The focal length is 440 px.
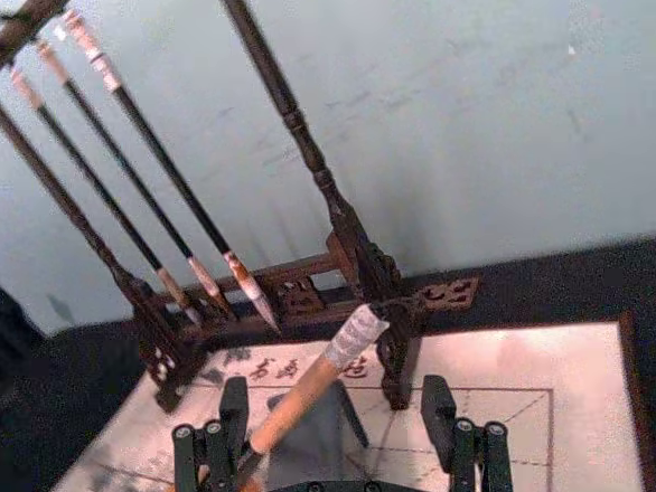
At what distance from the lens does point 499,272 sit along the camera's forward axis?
15.08 inches

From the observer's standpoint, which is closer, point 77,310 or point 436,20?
point 436,20

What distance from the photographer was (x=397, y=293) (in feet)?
1.128

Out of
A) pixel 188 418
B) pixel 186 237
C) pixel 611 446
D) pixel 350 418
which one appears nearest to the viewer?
pixel 611 446

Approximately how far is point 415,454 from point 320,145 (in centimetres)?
26.1

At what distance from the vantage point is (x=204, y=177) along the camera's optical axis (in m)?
0.475

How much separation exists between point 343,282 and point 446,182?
165 mm

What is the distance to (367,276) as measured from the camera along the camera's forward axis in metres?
0.302

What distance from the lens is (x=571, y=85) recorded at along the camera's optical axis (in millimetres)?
301

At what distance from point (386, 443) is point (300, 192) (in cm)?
24.7

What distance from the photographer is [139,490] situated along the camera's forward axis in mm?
361

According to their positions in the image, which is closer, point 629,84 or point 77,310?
point 629,84

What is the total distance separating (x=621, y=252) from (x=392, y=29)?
23.9 cm

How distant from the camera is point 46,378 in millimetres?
676

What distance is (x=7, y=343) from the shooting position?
856 mm

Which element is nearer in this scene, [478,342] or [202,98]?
[478,342]

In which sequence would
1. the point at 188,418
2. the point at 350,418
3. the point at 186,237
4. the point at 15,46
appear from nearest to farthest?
the point at 350,418 → the point at 15,46 → the point at 188,418 → the point at 186,237

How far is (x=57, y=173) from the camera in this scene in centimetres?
57.2

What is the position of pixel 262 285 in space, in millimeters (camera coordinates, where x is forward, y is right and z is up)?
(353, -53, -32)

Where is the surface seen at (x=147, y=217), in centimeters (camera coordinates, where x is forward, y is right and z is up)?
(55.2, -22.9, 3.6)

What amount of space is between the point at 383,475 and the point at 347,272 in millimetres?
131

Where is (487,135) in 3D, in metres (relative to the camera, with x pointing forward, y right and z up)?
(0.340, 0.122, 0.084)

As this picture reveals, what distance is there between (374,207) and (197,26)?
222mm
